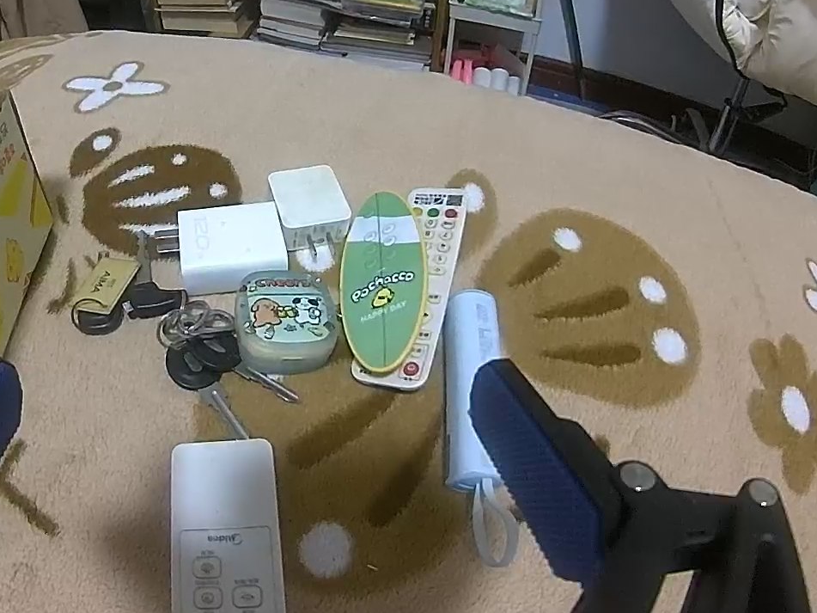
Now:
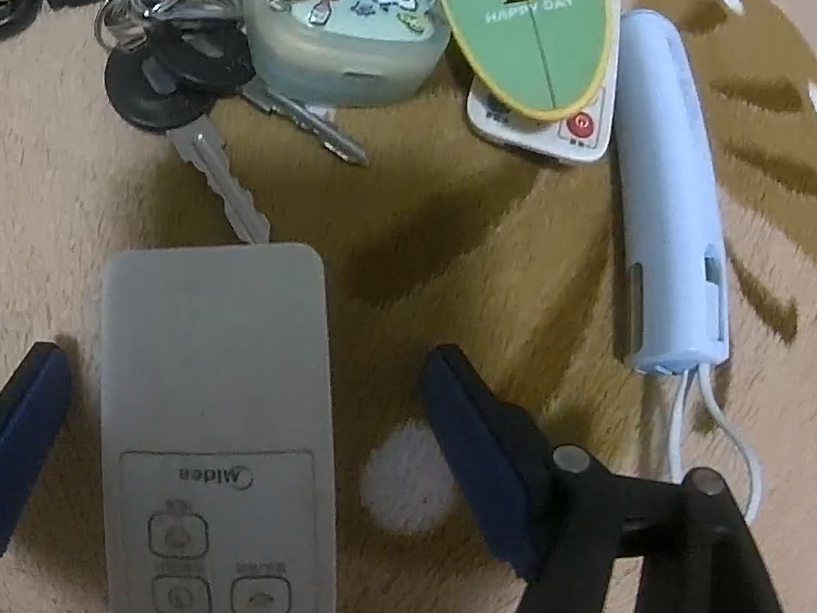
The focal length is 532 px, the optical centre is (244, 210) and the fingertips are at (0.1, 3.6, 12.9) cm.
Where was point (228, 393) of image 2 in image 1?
[230, 503]
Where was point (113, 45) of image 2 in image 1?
[168, 344]
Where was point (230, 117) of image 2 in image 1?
[229, 382]
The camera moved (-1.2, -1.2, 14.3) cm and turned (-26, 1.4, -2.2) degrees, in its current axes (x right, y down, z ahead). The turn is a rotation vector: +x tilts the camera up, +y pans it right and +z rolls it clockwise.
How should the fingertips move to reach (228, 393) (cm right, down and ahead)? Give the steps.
In image 1: (230, 503)
Lens distortion: too large to triangulate
Estimated depth ≈ 10.2 cm
Right of the camera ≈ -0.3 cm
Down from the camera ≈ 3.7 cm
Offset = (right, down, depth) - fingertips = (-0.3, 3.7, 10.2) - (0.1, 3.6, 12.9) = (-0.4, 0.1, -2.7) cm
Between the fingers? maybe
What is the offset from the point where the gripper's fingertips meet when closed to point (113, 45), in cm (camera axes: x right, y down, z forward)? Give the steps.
In image 1: (168, 344)
Lens distortion: too large to triangulate
Estimated depth ≈ 14.7 cm
Right of the camera ≈ -3.8 cm
Down from the camera ≈ -4.8 cm
Offset = (right, down, depth) - fingertips = (-3.8, -4.8, 14.7) - (0.1, 3.6, 12.9) = (-3.9, -8.4, 1.8) cm
Between the fingers? no
